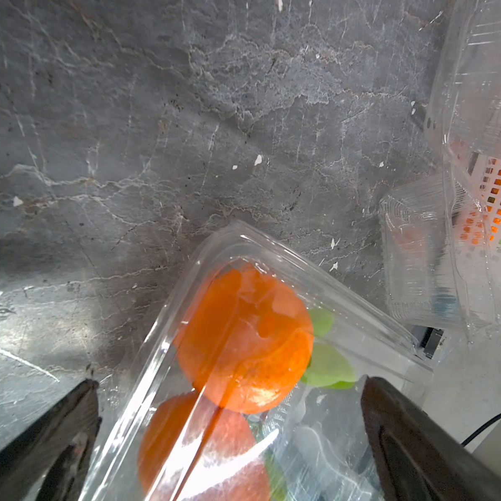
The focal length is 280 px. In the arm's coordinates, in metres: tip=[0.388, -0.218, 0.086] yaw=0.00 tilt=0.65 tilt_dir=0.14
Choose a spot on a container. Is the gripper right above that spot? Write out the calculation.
Container: at (205, 392)
Where the gripper would land: (153, 299)
Gap right in the image ≈ 0.006 m
Gap up in the image ≈ -0.028 m
Image right, in the arm's axes = (cos(yaw), sin(yaw)) = (cos(0.00), sin(0.00)) = (1.000, 0.000)
Image up, in the arm's axes = (-sin(yaw), cos(yaw)) = (0.000, 1.000)
Move = gap right × image right + gap up × image up = 0.006 × (1.000, 0.000) + (-0.028) × (0.000, 1.000) = (0.006, -0.028) m
Target = tip + move = (0.388, -0.218) + (0.006, -0.028) = (0.394, -0.246) m
Length of the move = √(0.006² + (-0.028)²) = 0.029 m
Lined up (within 0.02 m)? 0.029 ≥ 0.02, so no
